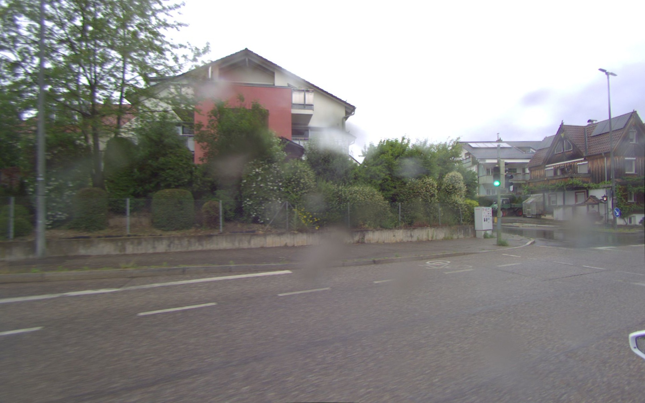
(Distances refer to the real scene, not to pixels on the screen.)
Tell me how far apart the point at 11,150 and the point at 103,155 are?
2.12m

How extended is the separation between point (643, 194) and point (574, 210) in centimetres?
523

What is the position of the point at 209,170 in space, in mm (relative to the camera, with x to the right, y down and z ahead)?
(-3935, -1084, 11265)

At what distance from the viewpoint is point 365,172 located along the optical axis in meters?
15.1

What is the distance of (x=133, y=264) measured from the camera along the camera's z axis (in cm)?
667

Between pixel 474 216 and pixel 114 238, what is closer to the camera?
pixel 114 238

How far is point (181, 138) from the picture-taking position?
10770 millimetres

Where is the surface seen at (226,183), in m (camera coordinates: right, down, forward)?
(-3.50, -0.71, 11.76)

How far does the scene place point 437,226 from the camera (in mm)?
14838

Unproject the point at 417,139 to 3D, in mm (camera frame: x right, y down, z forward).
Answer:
(4392, -2948, 15687)

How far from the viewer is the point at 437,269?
7477 millimetres

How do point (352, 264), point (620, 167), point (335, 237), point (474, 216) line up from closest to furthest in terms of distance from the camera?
point (352, 264), point (335, 237), point (474, 216), point (620, 167)

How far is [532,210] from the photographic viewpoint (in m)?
36.5

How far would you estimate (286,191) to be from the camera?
11867 mm

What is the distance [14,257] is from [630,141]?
42029mm

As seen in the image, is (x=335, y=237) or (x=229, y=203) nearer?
(x=229, y=203)

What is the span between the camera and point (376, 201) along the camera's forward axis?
1368 centimetres

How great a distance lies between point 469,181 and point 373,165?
25.0 feet

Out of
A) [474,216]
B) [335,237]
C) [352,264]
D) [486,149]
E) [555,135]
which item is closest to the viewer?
[352,264]

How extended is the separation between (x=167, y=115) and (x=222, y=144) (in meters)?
1.94

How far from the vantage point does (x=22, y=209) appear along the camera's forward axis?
27.6 ft

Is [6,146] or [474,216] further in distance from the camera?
[474,216]

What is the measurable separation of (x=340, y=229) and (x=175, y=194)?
569 cm
